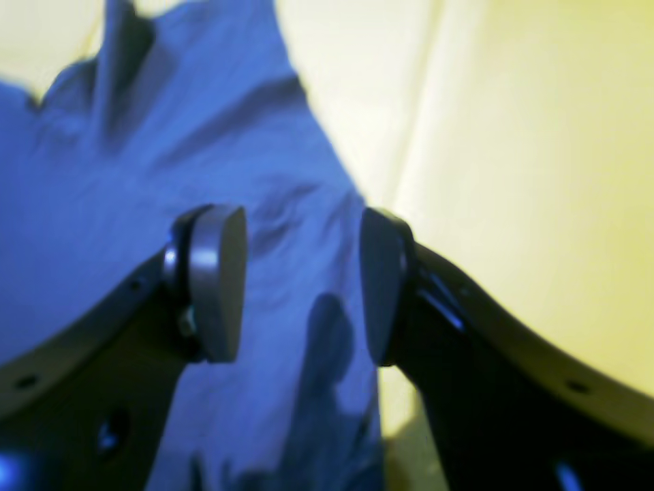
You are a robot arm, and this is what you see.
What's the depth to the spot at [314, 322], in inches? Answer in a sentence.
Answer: The camera is separated from the spot at [314, 322] by 8.6 in.
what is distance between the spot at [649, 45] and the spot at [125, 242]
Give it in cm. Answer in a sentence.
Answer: distance from the spot at [649, 45] to the spot at [125, 242] is roughly 38.5 cm
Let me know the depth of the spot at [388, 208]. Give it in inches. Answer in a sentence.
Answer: The spot at [388, 208] has a depth from the camera of 9.5 in.
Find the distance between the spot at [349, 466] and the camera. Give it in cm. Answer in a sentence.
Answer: Seen from the camera, the spot at [349, 466] lies at a depth of 20.1 cm.
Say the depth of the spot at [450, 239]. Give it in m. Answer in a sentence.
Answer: From where the picture was taken, the spot at [450, 239] is about 0.238 m away.
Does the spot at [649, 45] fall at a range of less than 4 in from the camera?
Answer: no
